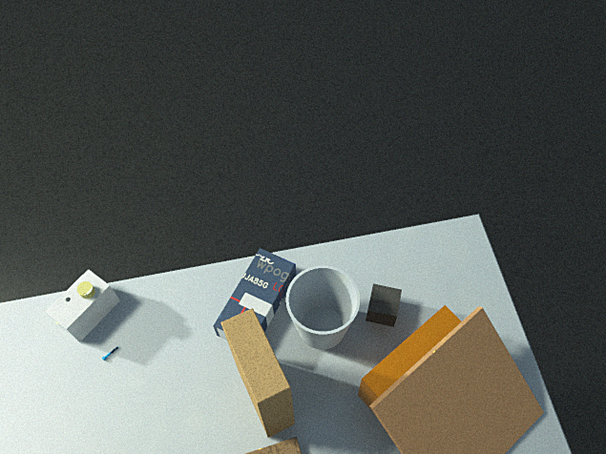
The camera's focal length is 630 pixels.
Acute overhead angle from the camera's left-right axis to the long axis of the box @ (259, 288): 63 deg
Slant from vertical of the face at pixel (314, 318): 90 deg
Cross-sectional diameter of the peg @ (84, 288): 17mm
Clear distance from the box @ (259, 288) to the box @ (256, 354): 10mm
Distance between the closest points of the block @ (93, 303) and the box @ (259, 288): 127mm
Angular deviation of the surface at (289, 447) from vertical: 90 deg
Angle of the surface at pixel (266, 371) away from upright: 90 deg
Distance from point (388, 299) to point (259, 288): 151mm
